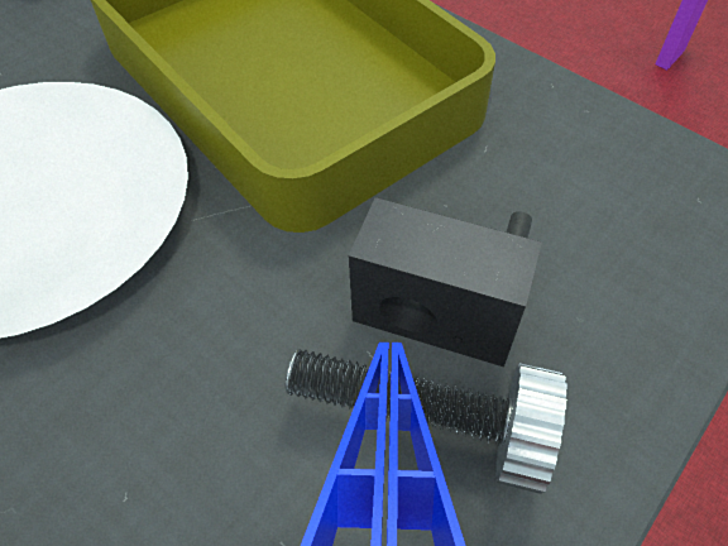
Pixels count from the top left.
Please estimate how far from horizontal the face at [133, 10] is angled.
approximately 90 deg
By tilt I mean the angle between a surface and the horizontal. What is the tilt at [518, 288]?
approximately 0 deg
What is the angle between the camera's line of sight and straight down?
approximately 34 deg
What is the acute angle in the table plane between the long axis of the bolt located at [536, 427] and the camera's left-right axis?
approximately 15 deg
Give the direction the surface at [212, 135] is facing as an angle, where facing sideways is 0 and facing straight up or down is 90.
approximately 0 deg
